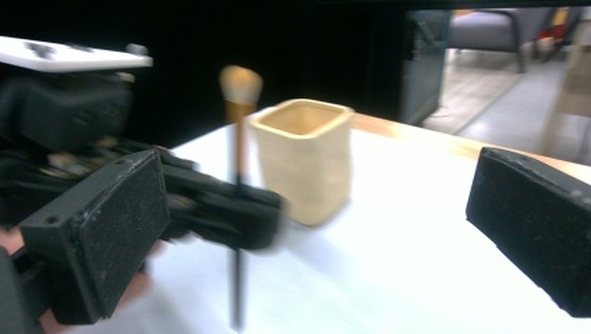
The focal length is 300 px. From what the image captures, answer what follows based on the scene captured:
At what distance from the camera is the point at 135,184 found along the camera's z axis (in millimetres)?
72

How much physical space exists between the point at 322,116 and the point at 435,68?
1.826m

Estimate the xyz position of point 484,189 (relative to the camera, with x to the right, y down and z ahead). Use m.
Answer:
(0.053, 0.007, 0.085)

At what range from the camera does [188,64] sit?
2.917ft

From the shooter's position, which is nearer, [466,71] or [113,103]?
[113,103]

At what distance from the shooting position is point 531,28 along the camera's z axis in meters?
2.775

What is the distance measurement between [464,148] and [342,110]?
0.268 meters

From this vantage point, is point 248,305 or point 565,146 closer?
point 248,305

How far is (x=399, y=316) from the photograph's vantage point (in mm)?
233

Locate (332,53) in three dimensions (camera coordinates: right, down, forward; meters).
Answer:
(0.167, -0.505, 1.348)

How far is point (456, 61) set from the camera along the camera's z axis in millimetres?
3309

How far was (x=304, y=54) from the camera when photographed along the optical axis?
132.3 cm

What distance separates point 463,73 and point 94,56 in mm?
3425

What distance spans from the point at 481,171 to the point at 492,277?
222 millimetres

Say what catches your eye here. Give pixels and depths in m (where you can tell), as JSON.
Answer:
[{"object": "cup", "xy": [303, 160], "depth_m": 0.276}, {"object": "brush", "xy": [237, 125]}]

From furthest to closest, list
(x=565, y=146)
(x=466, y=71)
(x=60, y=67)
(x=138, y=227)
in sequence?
(x=466, y=71), (x=565, y=146), (x=60, y=67), (x=138, y=227)

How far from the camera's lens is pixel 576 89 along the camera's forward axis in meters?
1.204

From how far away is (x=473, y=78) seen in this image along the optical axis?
9.114 ft
